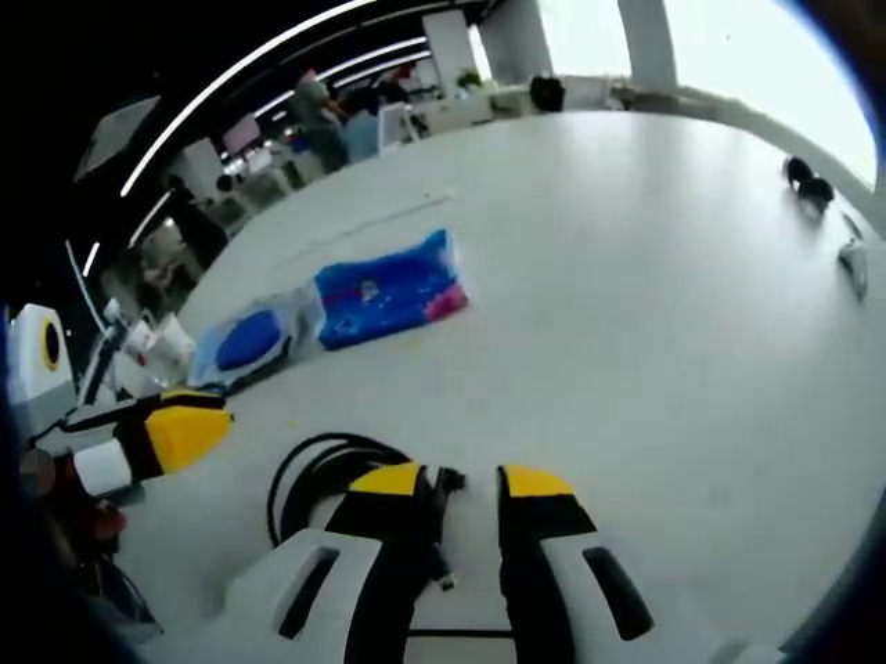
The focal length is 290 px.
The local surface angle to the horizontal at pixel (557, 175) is 0 deg.
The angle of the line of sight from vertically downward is 44 deg.
